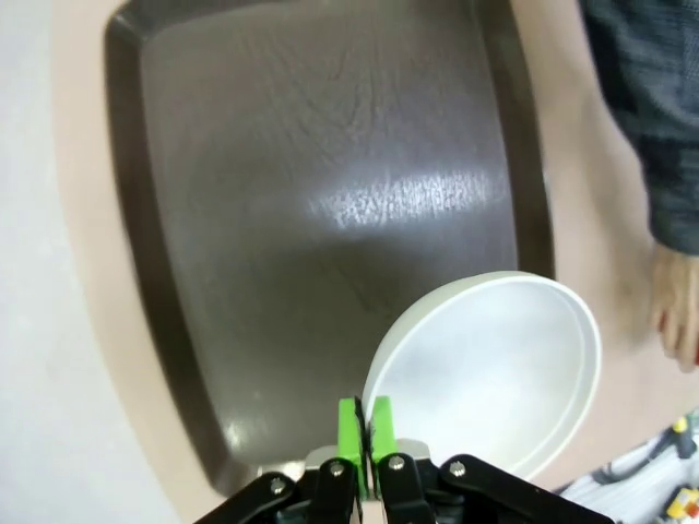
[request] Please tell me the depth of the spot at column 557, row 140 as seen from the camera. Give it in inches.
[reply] It's roughly 10.2 inches from the lens.
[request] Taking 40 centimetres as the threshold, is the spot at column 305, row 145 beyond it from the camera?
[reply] no
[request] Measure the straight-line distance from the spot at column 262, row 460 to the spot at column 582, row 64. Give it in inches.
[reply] I get 16.4 inches.
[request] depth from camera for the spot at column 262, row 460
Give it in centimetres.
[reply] Its depth is about 29.5 centimetres.
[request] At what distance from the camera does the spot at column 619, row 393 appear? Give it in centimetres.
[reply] It's about 32.0 centimetres away.
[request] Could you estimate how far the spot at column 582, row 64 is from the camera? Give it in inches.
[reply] Depth: 9.8 inches.
